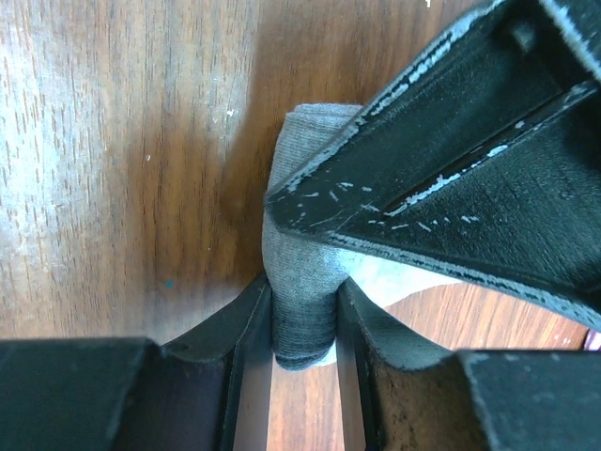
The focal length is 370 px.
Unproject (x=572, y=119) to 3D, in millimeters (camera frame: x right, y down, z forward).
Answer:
(53, -22, 73)

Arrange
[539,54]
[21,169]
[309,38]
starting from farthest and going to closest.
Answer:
[309,38], [21,169], [539,54]

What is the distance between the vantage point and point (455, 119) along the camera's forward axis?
0.269ft

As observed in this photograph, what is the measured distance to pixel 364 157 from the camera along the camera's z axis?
0.093 metres

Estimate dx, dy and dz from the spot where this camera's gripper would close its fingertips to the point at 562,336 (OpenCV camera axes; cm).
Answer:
(21.0, 6.9, 15.0)

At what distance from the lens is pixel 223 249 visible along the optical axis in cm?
14.0

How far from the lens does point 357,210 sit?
96 millimetres

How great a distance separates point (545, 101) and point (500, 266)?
0.117 ft

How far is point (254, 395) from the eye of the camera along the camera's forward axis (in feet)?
0.276

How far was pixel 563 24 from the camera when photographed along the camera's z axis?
6.0cm

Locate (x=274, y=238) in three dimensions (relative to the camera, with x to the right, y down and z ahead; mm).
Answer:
(-11, 2, 120)

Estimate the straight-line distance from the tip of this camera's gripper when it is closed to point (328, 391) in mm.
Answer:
83

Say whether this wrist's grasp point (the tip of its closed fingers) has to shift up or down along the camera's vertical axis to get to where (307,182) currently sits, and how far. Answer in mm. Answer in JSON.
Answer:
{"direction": "up", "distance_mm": 31}

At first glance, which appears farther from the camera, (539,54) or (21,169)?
(21,169)

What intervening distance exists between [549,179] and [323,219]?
0.174ft

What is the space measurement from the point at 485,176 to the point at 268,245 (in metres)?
0.069

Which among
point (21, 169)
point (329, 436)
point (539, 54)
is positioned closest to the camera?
point (539, 54)

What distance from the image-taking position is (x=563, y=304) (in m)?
0.073

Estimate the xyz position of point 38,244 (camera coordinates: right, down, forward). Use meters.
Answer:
(-0.083, 0.004, 0.112)

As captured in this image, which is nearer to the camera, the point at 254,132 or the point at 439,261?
the point at 439,261

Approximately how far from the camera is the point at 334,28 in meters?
0.128

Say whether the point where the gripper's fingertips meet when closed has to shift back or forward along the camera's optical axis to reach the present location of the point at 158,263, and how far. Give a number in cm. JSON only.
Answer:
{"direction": "back", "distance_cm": 1.8}

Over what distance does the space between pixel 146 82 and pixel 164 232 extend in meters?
0.049

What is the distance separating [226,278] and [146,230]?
0.118 ft

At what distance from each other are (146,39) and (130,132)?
0.027 metres

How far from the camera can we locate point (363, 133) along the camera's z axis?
92mm

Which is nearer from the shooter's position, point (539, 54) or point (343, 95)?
point (539, 54)
